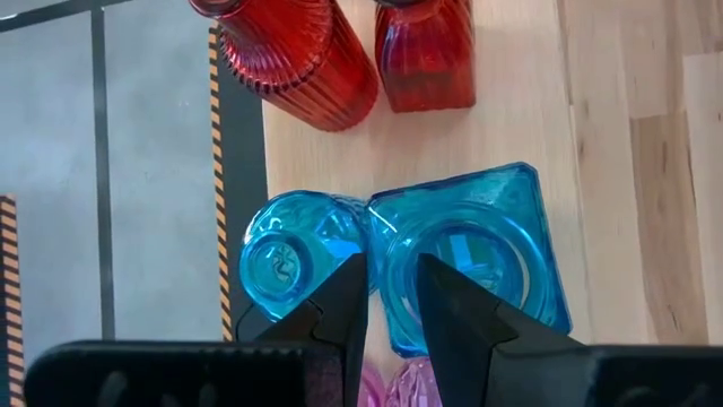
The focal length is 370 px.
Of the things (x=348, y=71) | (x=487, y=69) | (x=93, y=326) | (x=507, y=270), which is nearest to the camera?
(x=507, y=270)

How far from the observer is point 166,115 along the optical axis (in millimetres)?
1482

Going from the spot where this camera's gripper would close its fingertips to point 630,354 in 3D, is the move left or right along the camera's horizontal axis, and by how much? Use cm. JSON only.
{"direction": "right", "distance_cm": 1.6}

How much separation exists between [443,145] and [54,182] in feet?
6.661

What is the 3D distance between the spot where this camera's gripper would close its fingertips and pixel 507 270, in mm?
35

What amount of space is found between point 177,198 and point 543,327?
5.240ft

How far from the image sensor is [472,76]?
19.5 cm

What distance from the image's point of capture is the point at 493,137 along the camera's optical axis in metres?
0.218

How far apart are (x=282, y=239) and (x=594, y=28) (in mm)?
359

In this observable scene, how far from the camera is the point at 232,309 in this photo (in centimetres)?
137.7

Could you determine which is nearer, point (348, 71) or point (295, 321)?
point (295, 321)

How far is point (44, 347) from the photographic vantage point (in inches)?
64.50

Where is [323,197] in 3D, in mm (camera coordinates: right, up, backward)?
(-17, 4, -157)

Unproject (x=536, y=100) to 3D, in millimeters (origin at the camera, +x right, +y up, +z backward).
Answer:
(100, 62, -212)

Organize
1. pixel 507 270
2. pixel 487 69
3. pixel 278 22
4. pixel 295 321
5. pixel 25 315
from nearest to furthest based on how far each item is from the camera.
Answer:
pixel 295 321 → pixel 507 270 → pixel 278 22 → pixel 487 69 → pixel 25 315

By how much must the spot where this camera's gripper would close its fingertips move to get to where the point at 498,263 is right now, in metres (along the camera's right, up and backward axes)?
(0.032, 0.001, -0.004)

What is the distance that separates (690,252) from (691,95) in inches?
5.35

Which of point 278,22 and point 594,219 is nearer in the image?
point 278,22

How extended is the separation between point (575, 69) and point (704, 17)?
0.343 feet

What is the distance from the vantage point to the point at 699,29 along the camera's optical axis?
313 millimetres

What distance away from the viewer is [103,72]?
1.582 metres

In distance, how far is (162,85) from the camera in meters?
1.491

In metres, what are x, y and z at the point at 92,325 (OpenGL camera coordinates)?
(-1.179, -0.513, -1.570)

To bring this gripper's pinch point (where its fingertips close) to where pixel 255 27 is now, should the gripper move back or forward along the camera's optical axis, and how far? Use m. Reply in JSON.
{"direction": "forward", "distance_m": 0.028}

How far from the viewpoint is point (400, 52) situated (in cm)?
16.4

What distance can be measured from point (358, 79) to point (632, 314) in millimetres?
317

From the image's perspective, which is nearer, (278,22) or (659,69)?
(278,22)
